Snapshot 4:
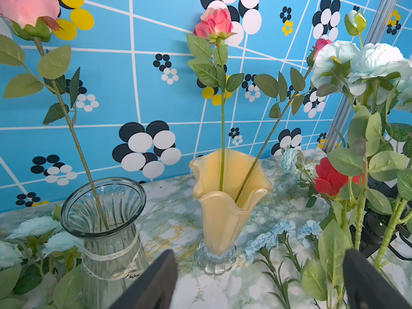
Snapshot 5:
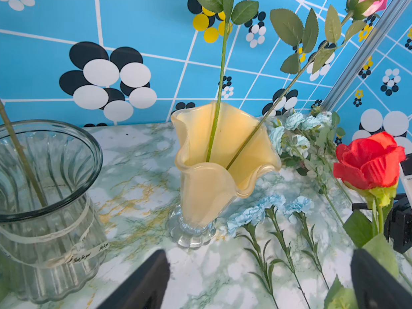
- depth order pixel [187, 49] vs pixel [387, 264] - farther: pixel [187, 49]
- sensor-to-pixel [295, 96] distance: 73.3 cm
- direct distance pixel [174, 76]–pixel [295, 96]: 43.9 cm
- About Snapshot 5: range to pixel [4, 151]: 24.6 cm
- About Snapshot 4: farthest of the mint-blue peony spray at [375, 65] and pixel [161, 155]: pixel [161, 155]
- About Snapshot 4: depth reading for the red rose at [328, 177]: 29.0 cm
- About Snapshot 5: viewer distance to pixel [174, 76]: 52.2 cm
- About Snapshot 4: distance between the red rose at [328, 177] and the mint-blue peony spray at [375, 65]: 14.9 cm
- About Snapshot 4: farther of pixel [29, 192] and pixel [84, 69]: pixel [29, 192]
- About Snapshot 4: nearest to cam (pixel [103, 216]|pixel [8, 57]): pixel [8, 57]
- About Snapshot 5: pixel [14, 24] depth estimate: 37.6 cm
